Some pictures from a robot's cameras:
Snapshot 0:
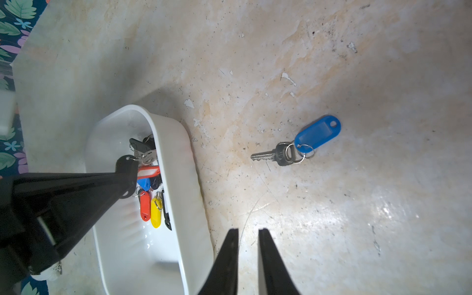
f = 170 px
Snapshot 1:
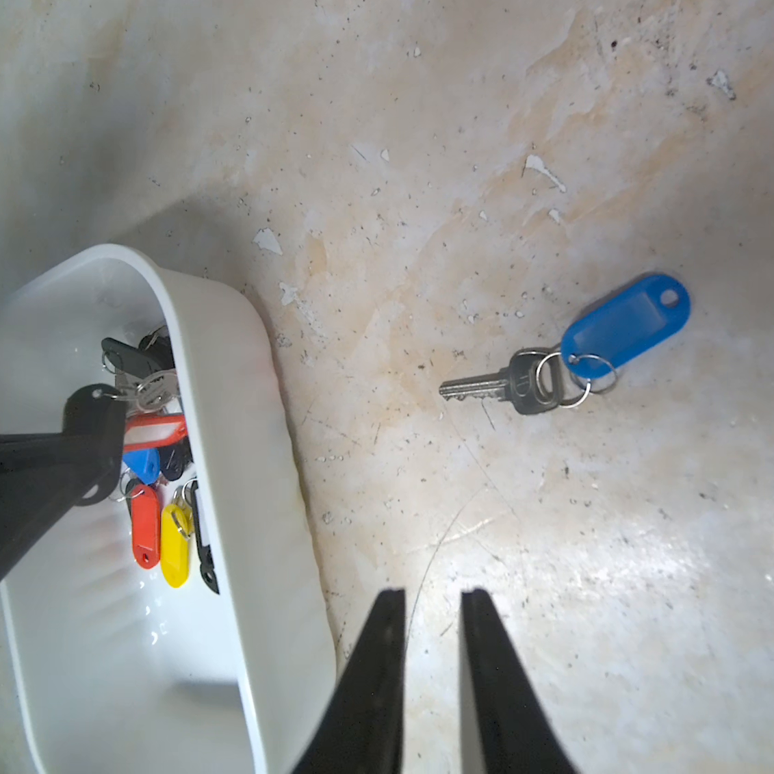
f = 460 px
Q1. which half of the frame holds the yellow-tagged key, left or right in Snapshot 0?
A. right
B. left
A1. B. left

